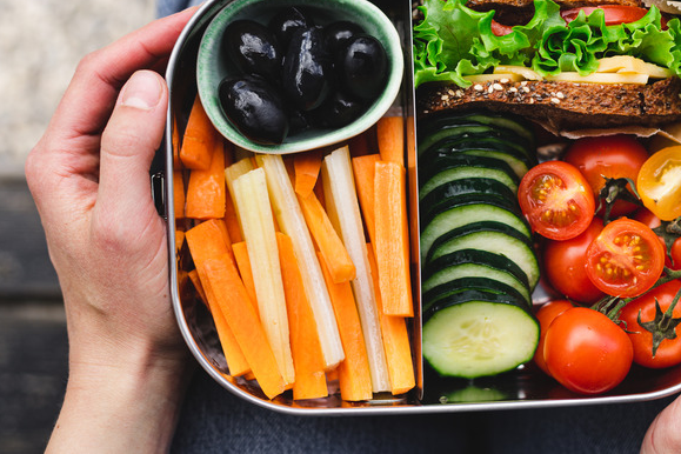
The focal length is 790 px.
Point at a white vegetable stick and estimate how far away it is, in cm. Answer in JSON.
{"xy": [359, 256], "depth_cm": 30.2}
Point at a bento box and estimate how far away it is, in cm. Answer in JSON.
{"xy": [409, 121], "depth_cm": 30.0}
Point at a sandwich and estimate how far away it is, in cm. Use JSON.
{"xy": [571, 52], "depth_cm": 29.9}
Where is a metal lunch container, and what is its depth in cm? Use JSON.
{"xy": [398, 8], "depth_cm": 31.6}
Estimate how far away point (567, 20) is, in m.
0.30
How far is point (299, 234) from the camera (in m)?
0.30
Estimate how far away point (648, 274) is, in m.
0.29
